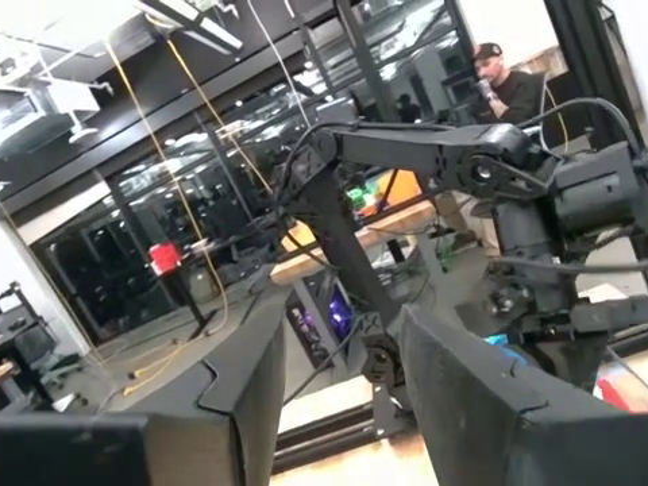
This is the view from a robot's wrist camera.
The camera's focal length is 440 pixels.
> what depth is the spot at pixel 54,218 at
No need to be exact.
4.5 m
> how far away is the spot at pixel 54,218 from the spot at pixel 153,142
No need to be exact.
1.4 m
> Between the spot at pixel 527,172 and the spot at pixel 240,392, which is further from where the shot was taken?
The spot at pixel 527,172
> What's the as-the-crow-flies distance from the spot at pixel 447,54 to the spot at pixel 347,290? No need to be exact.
3.8 m
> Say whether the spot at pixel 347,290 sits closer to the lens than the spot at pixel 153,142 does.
Yep
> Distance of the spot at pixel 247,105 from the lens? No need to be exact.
4.1 m
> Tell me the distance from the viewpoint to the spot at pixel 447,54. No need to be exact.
3.9 m
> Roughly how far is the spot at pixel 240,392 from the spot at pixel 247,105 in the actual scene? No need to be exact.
4.3 m
